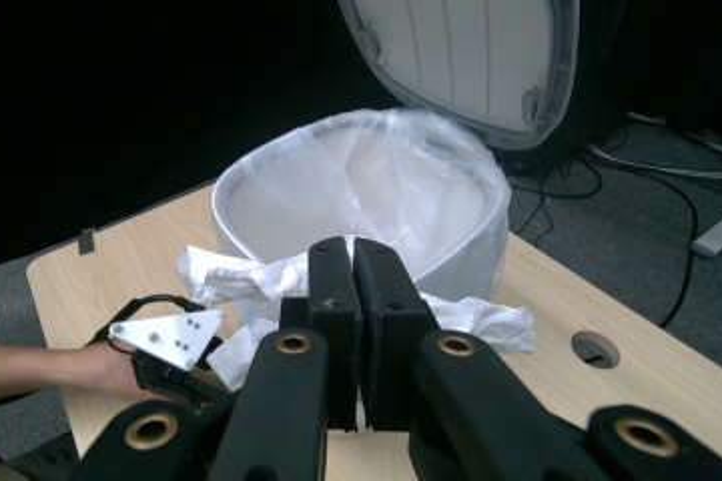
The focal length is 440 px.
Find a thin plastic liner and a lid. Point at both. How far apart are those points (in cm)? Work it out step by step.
Thin plastic liner: at (386, 175), depth: about 41.8 cm
Lid: at (472, 59), depth: about 29.9 cm
Difference in the image plane: about 7.3 cm
Depth difference = 41.8 - 29.9 = 11.9 cm
Straight-line distance = sqrt(difference in the image plane^2 + depth difference^2) = sqrt(7.3^2 + 11.9^2) = 14.0 cm
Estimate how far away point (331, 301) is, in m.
0.079
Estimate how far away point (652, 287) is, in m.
1.372
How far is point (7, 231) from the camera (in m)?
1.290
